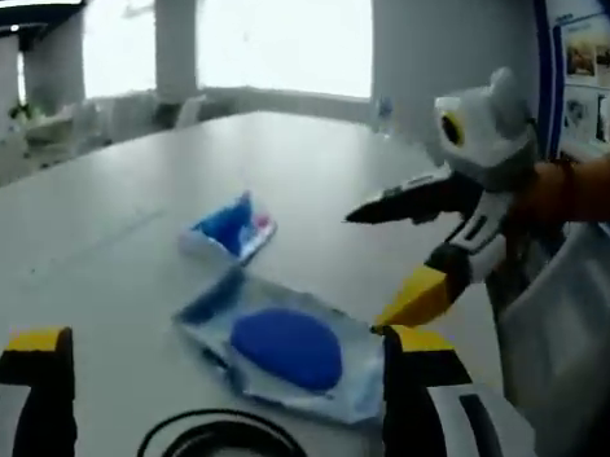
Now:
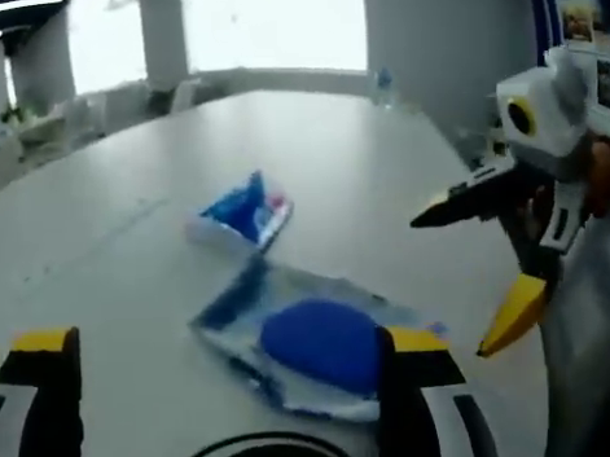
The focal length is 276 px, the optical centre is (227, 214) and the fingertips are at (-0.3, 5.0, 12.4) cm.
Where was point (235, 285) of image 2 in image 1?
[213, 290]
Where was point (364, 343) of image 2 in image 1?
[321, 347]
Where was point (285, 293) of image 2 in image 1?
[257, 300]
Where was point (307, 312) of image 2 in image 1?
[272, 318]
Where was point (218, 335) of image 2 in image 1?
[195, 330]
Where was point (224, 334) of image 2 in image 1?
[201, 329]
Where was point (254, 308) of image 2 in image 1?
[231, 309]
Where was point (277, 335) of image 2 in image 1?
[245, 334]
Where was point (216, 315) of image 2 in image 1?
[196, 313]
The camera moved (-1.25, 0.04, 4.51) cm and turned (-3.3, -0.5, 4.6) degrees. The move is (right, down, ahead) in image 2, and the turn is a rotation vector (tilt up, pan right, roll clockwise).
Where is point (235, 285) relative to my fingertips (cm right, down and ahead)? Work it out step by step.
Match in image 1: (213, 290)
Lens distortion: small
Without the rotation = (213, 290) rotated by (3.3, 0.5, -4.6) degrees = (221, 274)
Disparity in x = 221 − 235 = -14 px
Pixels from centre = 221 − 227 = -6 px
Depth = (focal length × move right − pixels from centre × move ahead) ÷ disparity = (276 × (-1.25) − (-6) × 4.51) ÷ (-14) = (-345 − (-27.06)) ÷ (-14) = -317.94 ÷ (-14) = 22.7 cm
Right of the camera ≈ 0.7 cm
Down from the camera ≈ 6.0 cm
From the fingertips = (right, down, depth) − fingertips = (0.7, 6.0, 22.7) − (-0.3, 5.0, 12.4) = (1.0, 1.0, 10.3) cm
Would the fingertips close on that exact spot? no
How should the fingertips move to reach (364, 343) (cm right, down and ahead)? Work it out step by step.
Match in image 1: (321, 347)
Lens distortion: too large to triangulate
Estimated depth ≈ 18.1 cm
Right of the camera ≈ 10.9 cm
Down from the camera ≈ 10.2 cm
From the fingertips = (right, down, depth) − fingertips = (10.9, 10.2, 18.1) − (-0.3, 5.0, 12.4) = (11.2, 5.2, 5.7) cm
Would the fingertips close on that exact spot? no
